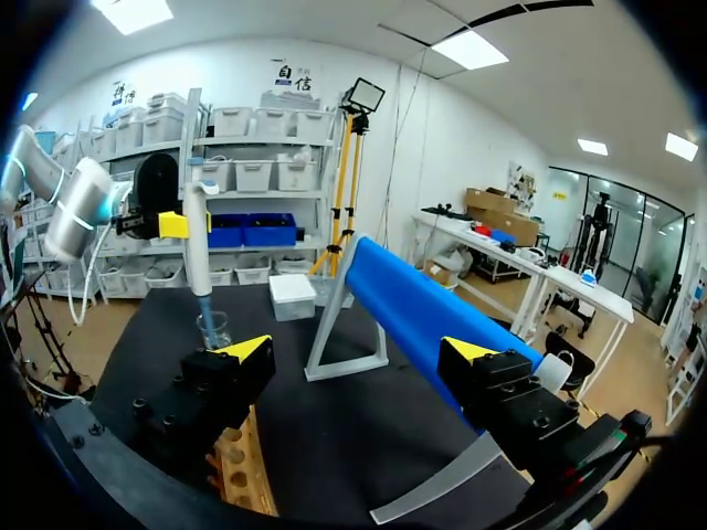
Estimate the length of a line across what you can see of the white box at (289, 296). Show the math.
Physical span ≈ 10.4 cm
Edges: (272, 299), (315, 294)
Span in the image = sqrt((315 - 272)^2 + (299 - 294)^2) = 43 px
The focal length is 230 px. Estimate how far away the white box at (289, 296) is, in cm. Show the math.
Distance = focal length * physical span / span in the image = 230 * 10.4 / 43 = 55.6 cm
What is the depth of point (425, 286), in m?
0.20
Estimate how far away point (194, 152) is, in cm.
134.5
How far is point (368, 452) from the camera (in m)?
0.25
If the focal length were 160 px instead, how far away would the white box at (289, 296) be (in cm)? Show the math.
Distance = focal length * physical span / span in the image = 160 * 10.4 / 43 = 38.7 cm
